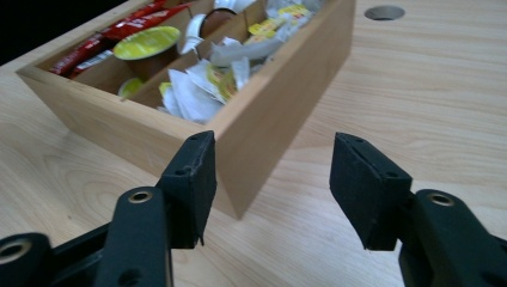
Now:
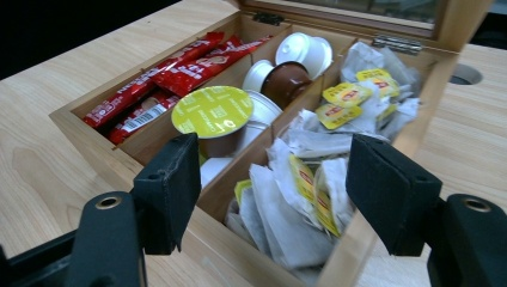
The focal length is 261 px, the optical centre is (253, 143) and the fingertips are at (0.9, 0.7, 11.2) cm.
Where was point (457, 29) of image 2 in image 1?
out of view
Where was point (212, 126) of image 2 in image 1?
[144, 50]
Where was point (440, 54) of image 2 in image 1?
out of view
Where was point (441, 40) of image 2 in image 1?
out of view
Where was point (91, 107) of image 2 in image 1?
[53, 62]
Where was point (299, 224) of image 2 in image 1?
[207, 100]
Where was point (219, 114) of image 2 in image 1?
[151, 43]
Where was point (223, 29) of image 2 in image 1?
out of view
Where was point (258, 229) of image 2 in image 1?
[176, 109]
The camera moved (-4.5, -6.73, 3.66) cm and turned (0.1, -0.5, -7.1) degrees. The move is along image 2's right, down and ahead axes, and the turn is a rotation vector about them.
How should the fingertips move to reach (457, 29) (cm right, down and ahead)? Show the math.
Same point in image 1: out of view, so can't triangulate
Depth ≈ 17.3 cm
Right of the camera ≈ 13.7 cm
Down from the camera ≈ -7.6 cm
From the fingertips = (right, down, depth) - fingertips = (13.7, -7.6, 17.3) - (0.9, 0.7, 11.2) = (12.8, -8.3, 6.1) cm
Between the fingers? no
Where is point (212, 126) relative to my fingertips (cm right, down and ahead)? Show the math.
Same point in image 1: (144, 50)
Lens distortion: small
Corrected for the turn = (144, 50) rotated by (-0.1, 0.5, 7.1) degrees = (159, 38)
Shift in y = 38 - 126 = -88 px
Pixels from centre = 38 - 143 = -105 px
Depth = (focal length · move down - pixels from centre · move ahead) / shift = (261 · (-6.73) - (-105) · 3.66) / (-88) = (-1756.53 - (-384.3)) / (-88) = -1372.23 / (-88) = 15.6 cm
Right of the camera = (x - centre x) · depth / focal length = (212 - 253) · 15.6 / 261 = -2.5 cm
Down from the camera = (y - centre y) · depth / focal length = (126 - 143) · 15.6 / 261 = -1.0 cm
From the fingertips = (right, down, depth) - fingertips = (-2.5, -1.0, 15.6) - (0.9, 0.7, 11.2) = (-3.4, -1.7, 4.4) cm
Between the fingers? no
